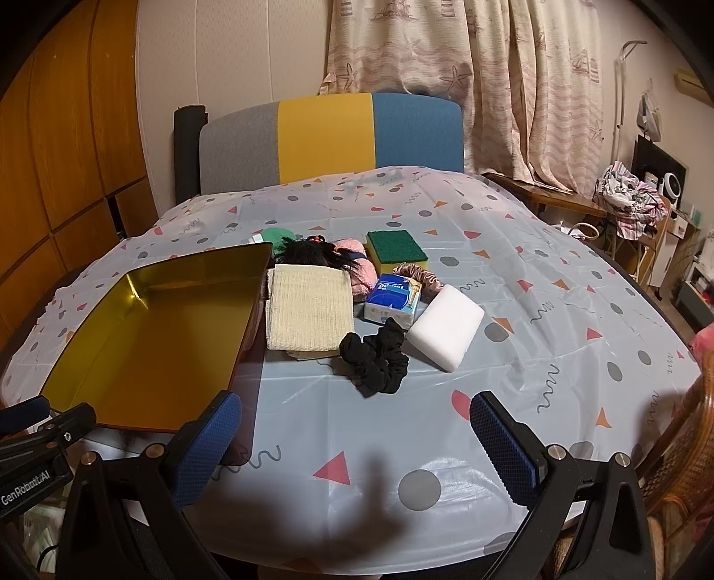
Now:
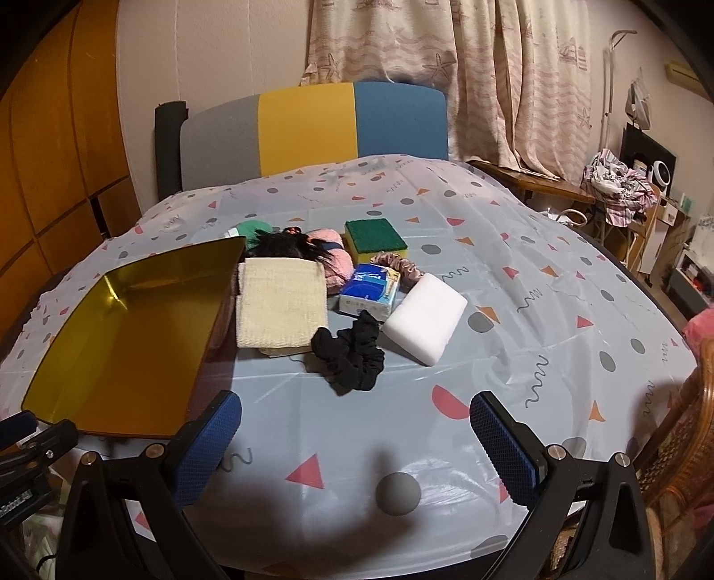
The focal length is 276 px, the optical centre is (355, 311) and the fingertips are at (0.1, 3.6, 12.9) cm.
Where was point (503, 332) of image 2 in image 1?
[516, 342]
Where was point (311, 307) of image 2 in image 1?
[339, 313]
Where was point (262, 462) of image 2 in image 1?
[289, 459]
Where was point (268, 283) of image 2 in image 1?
[297, 289]
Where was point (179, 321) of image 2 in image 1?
[200, 323]
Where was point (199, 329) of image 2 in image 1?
[224, 331]
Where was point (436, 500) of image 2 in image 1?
[454, 496]
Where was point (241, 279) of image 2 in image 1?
[270, 284]
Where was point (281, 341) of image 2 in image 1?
[310, 345]
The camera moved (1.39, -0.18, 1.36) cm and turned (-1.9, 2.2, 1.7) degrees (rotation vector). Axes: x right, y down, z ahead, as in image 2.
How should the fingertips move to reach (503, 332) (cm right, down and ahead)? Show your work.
Same point in image 1: (516, 342)
Lens distortion: too large to triangulate
Depth by eye ≈ 26.3 cm
Right of the camera ≈ 15.8 cm
Down from the camera ≈ 2.3 cm
Offset = (right, down, depth) - fingertips = (15.8, 2.3, 26.3) - (0.1, 3.6, 12.9) = (15.7, -1.3, 13.4) cm
Between the fingers? no
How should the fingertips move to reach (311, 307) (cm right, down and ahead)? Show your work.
Same point in image 1: (339, 313)
Lens distortion: small
Without the rotation = (339, 313) rotated by (1.9, -2.2, -1.7) degrees = (328, 304)
Parallax in x = 328 - 311 = 17 px
Pixels from centre = 328 - 355 = -27 px
Depth = (focal length * move right - pixels from centre * move ahead) / parallax = (276 * 1.39 - (-27) * 1.36) / 17 = (383.64 - (-36.72)) / 17 = 420.36 / 17 = 24.7 cm
Right of the camera = (x - centre x) * depth / focal length = (311 - 355) * 24.7 / 276 = -3.9 cm
Down from the camera = (y - centre y) * depth / focal length = (307 - 311) * 24.7 / 276 = -0.4 cm
Offset = (right, down, depth) - fingertips = (-3.9, -0.4, 24.7) - (0.1, 3.6, 12.9) = (-4.0, -4.0, 11.8) cm
Between the fingers? no
